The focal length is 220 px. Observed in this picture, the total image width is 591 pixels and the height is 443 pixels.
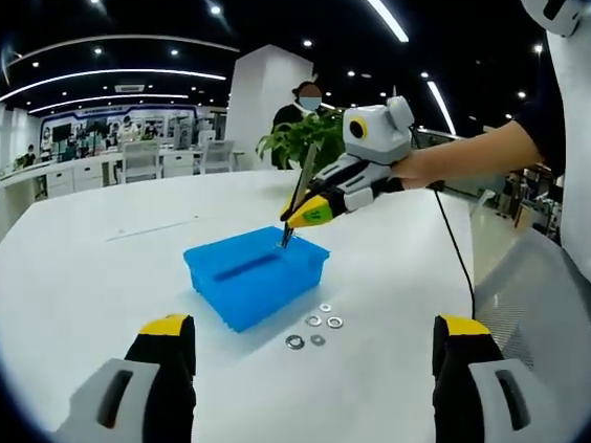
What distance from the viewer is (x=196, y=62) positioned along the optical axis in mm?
3547

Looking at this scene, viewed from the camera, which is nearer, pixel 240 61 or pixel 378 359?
pixel 378 359

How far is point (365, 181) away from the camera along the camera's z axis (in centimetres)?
23.4

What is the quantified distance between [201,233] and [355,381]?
1.284 feet

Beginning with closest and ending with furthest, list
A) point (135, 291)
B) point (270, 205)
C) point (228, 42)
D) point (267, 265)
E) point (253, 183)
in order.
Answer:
point (135, 291) → point (267, 265) → point (270, 205) → point (253, 183) → point (228, 42)

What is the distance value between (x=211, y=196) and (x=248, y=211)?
199 millimetres

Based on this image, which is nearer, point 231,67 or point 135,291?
point 135,291

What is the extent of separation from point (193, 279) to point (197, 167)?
288.5 cm

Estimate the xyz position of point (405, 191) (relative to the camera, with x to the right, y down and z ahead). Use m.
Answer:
(0.682, -0.191, 1.254)

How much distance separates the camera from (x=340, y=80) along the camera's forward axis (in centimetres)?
396.6

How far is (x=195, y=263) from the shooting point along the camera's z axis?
27.1cm

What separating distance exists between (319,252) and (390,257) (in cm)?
19.0

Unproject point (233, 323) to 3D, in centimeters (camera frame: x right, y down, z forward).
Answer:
(-6.5, 10.4, 20.4)

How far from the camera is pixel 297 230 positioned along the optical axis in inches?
19.79

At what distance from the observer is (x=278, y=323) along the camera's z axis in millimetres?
236

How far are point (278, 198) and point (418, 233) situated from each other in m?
0.467

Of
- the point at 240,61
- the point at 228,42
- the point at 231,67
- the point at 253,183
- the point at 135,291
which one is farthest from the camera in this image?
the point at 231,67

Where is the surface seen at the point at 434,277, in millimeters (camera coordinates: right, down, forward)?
(258, 106, 346)

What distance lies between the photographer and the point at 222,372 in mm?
161

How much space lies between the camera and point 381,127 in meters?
0.216

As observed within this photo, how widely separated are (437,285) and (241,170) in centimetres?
308.5

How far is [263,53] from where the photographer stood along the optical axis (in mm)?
2876

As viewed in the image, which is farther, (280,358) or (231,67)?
(231,67)
